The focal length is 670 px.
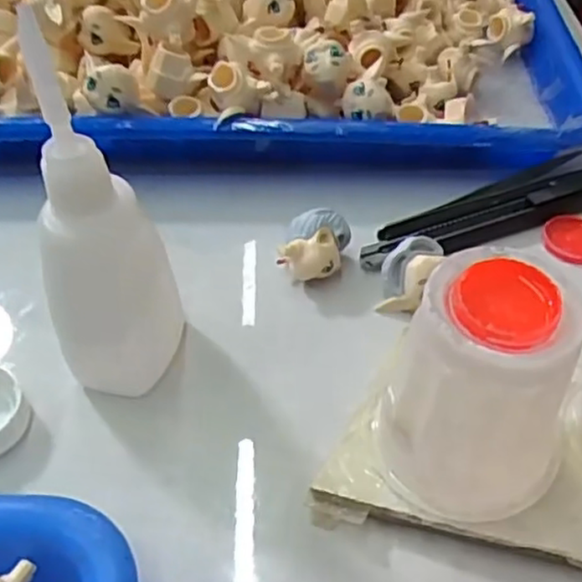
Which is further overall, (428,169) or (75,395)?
(428,169)

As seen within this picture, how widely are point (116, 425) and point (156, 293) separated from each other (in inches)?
1.74

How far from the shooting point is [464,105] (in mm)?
292

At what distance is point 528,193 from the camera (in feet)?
0.926

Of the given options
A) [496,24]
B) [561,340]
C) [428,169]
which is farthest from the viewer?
[496,24]

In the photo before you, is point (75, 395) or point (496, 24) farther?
point (496, 24)

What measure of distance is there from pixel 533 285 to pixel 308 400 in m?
0.091

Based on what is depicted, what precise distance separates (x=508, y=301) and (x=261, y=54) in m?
0.176

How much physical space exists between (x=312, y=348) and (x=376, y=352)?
2.3cm

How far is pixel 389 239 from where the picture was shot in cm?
26.8

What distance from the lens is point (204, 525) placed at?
0.193 metres

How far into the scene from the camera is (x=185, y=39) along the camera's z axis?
29.7 centimetres

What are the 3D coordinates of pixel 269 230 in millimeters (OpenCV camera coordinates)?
(-8, -24, 281)

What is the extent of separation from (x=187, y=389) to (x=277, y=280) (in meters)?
0.058

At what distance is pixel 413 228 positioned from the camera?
273 mm

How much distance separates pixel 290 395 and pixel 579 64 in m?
0.228

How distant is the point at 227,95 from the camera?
28.1 centimetres

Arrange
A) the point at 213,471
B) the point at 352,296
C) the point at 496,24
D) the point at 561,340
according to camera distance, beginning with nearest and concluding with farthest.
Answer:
1. the point at 561,340
2. the point at 213,471
3. the point at 352,296
4. the point at 496,24

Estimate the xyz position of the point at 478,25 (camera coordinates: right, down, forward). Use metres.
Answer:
(0.096, -0.133, 0.345)

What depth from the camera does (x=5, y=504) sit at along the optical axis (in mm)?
173

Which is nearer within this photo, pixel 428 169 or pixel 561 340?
pixel 561 340

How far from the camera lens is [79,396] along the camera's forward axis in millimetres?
226

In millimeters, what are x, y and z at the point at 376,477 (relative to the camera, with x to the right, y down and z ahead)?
(25, 55, 191)
